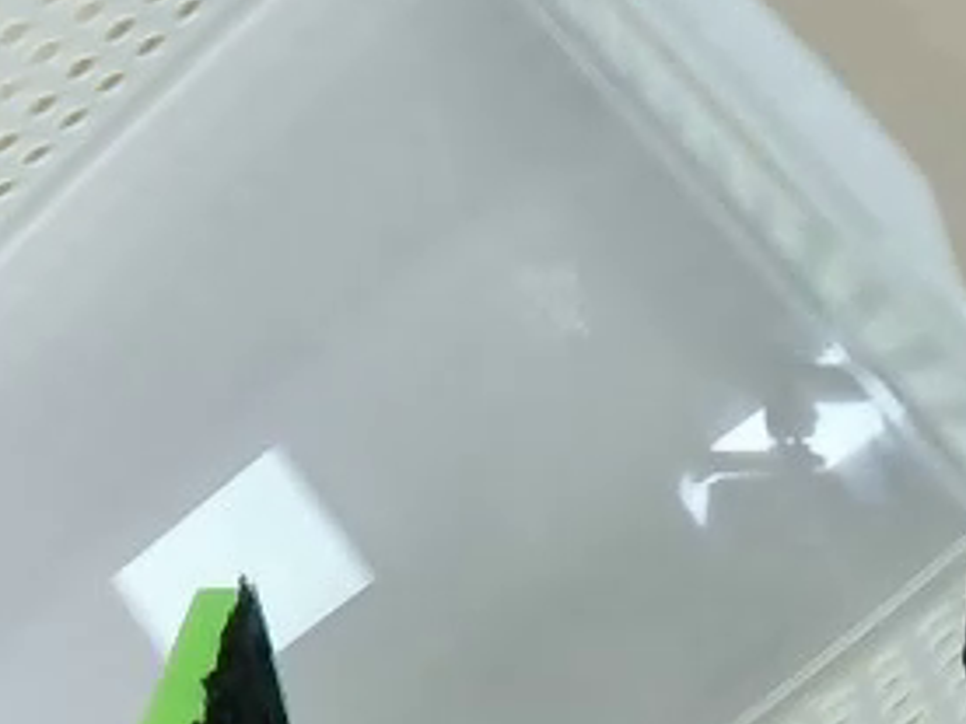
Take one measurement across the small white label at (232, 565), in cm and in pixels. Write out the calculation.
Real size ≈ 3.5 cm
Opposite edges: (192, 511), (291, 643)
Size in the image = √((291 − 192)² + (643 − 511)²) = 165 px
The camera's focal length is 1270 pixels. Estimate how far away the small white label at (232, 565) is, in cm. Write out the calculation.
Distance = focal length × real size / size in the image = 1270 × 3.5 / 165 = 26.9 cm
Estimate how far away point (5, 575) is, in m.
0.266
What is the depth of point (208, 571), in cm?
25.7
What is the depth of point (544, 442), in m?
0.249
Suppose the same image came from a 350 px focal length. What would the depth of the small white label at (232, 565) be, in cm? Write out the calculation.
Distance = focal length × real size / size in the image = 350 × 3.5 / 165 = 7.4 cm
